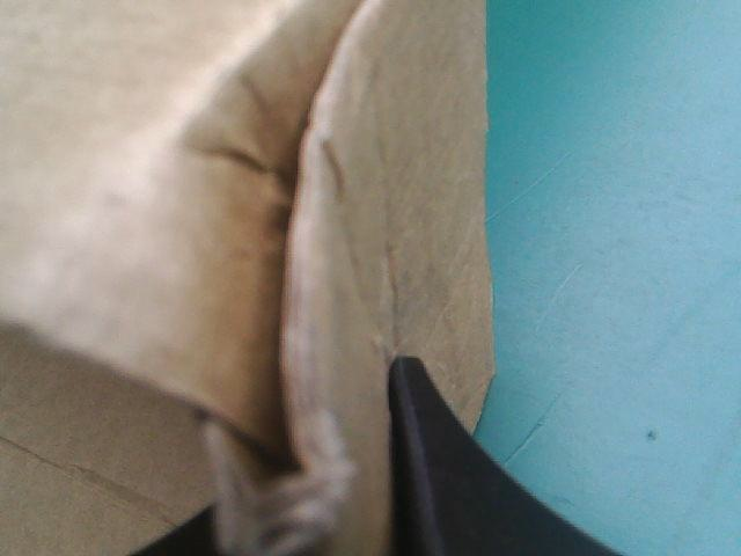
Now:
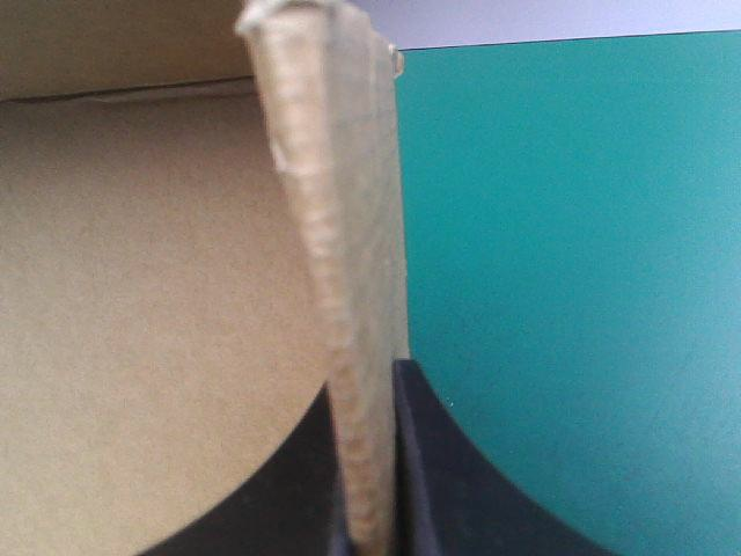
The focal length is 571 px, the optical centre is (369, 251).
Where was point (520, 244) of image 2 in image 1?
out of view
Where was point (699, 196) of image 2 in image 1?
out of view
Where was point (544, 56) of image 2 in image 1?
out of view
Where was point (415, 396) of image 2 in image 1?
on the gripper
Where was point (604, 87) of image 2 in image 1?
out of view
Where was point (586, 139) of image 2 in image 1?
out of view
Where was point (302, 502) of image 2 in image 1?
on the gripper
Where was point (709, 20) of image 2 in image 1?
out of view
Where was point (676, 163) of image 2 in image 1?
out of view
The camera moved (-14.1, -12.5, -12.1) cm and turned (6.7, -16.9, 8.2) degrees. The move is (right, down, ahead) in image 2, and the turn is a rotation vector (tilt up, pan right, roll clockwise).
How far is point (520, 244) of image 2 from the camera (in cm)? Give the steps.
In image 1: out of view, so can't triangulate
Estimated depth ≈ 48.9 cm
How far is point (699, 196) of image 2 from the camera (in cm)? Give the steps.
In image 1: out of view, so can't triangulate
Estimated depth ≈ 43.4 cm
